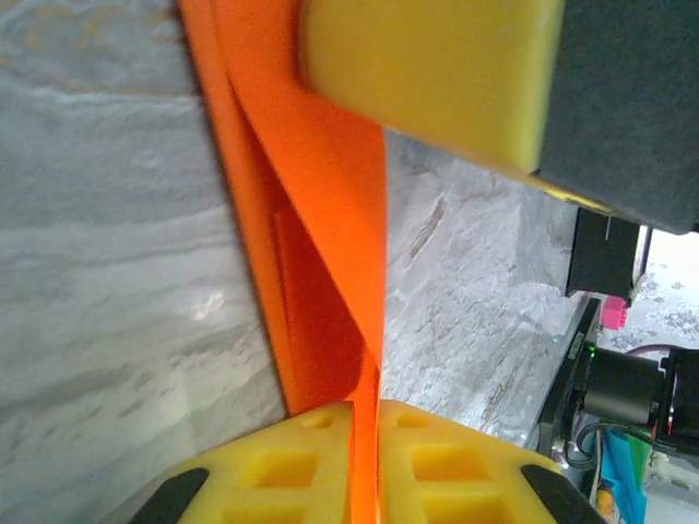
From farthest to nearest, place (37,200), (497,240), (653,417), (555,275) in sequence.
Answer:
(653,417) > (555,275) > (497,240) > (37,200)

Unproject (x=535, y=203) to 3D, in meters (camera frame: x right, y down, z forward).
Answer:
(0.092, -0.030, 0.217)

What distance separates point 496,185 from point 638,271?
0.23 m

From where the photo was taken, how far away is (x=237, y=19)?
61mm

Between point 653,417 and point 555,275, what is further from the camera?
point 653,417

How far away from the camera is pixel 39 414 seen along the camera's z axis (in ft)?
0.17

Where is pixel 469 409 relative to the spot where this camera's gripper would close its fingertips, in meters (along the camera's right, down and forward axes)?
(0.047, 0.028, 0.088)

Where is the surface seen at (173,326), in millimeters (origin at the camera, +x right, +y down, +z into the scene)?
(-27, 10, 64)

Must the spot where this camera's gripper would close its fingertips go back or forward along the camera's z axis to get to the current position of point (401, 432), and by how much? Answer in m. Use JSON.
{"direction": "back", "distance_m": 0.019}

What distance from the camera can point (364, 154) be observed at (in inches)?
3.33

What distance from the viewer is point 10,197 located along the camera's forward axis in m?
0.04

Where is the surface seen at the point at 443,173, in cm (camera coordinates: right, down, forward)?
(2.7, -2.7, 12.8)

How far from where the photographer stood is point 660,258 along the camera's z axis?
0.59 m

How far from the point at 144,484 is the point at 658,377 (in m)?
0.41

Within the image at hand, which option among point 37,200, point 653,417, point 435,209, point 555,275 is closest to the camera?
point 37,200

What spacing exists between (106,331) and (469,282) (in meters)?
0.13

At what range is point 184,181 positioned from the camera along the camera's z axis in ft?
0.20

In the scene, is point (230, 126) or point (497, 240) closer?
point (230, 126)

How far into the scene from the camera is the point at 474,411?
0.19 meters

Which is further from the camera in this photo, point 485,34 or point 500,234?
point 500,234

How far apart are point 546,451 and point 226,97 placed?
0.36 m

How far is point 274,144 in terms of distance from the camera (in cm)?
6.9

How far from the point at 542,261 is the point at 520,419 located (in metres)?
0.10

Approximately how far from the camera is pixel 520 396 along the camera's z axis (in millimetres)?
255

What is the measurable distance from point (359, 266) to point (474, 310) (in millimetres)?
95

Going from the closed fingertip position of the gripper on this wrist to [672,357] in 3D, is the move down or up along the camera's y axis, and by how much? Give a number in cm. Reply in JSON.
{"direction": "down", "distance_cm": 4.4}

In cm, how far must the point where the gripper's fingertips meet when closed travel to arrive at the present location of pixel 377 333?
2.0
